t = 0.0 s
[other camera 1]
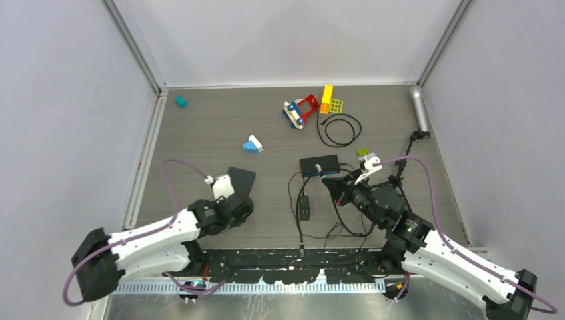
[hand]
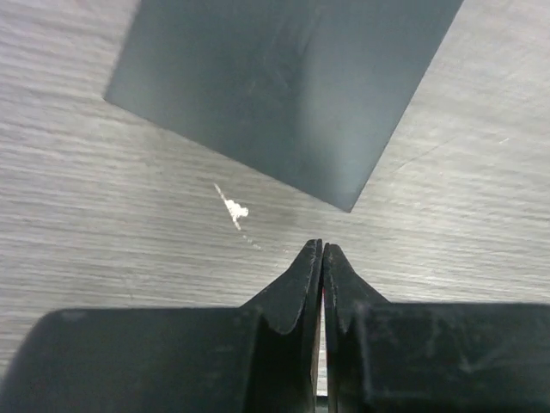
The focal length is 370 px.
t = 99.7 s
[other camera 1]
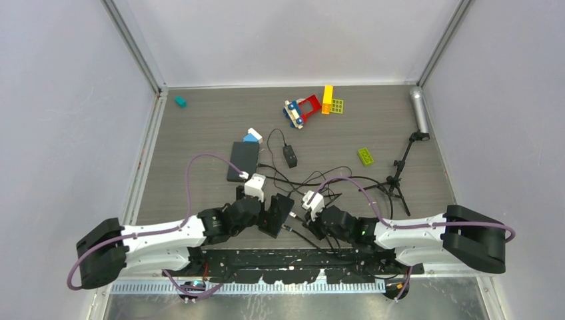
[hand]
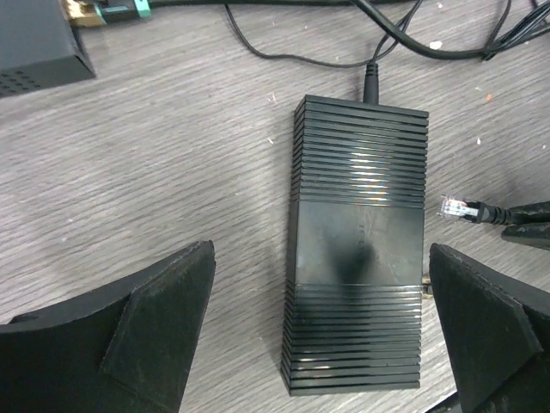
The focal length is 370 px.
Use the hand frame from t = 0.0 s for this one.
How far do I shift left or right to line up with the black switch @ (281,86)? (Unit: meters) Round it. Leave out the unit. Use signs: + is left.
+0.02
